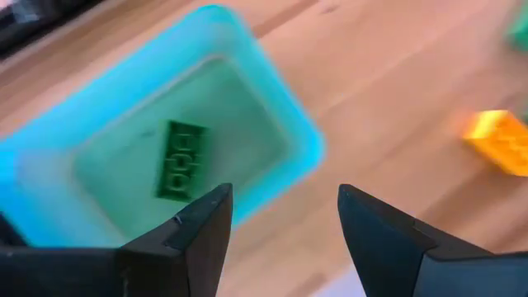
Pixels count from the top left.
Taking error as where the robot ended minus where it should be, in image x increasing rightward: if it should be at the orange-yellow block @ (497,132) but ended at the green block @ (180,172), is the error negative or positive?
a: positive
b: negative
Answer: b
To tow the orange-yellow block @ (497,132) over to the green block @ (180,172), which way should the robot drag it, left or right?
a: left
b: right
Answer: a
